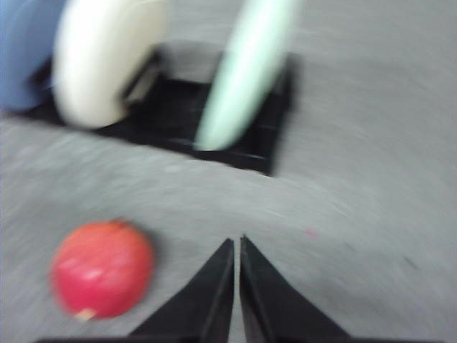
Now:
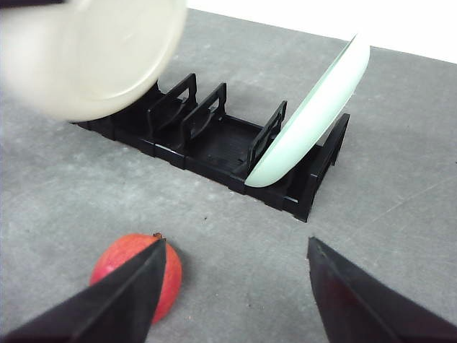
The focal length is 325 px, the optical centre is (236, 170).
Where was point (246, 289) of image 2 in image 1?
hidden
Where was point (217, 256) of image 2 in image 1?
[186, 229]
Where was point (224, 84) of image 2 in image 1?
[162, 44]
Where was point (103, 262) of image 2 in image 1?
[58, 261]
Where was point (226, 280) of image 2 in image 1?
[199, 251]
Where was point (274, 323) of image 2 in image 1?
hidden
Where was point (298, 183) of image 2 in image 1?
[257, 137]
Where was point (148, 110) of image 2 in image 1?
hidden
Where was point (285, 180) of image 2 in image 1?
[246, 137]
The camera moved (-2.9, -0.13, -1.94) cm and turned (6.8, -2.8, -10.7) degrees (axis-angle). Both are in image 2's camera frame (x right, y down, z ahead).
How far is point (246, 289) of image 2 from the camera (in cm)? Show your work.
In image 1: hidden, so can't triangulate
Depth: about 32.7 cm
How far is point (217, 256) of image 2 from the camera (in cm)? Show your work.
In image 1: (186, 229)
Lens distortion: small
Corrected for the turn = (186, 229) rotated by (-6.8, 2.8, 10.7) degrees = (187, 260)
Shift in x = 187 - 217 = -30 px
Pixels from centre = 187 - 236 = -49 px
Depth = (focal length * move right - pixels from centre * move ahead) / shift = (325 * (-2.9) - (-49) * (-1.94)) / (-30) = (-942.5 - 95.06) / (-30) = -1037.56 / (-30) = 34.6 cm
